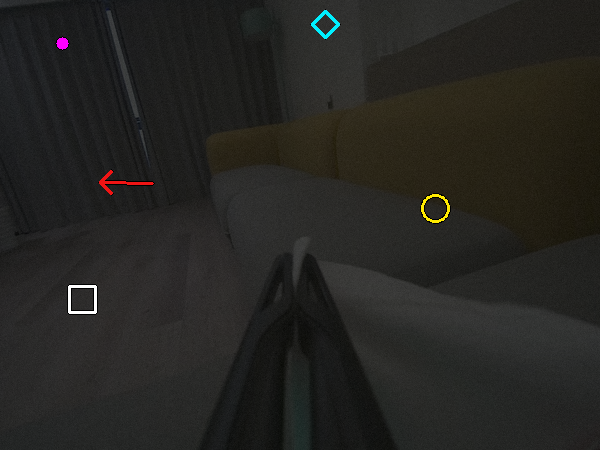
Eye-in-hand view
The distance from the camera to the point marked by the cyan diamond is 2.05 m.
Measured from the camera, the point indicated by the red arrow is 3.10 m away.
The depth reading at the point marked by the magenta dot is 2.72 m.
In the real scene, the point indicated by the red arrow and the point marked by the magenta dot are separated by 1.29 m, point to point.
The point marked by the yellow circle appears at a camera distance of 0.83 m.
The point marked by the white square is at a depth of 1.36 m.
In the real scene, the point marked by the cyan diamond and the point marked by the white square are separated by 2.16 m, point to point.
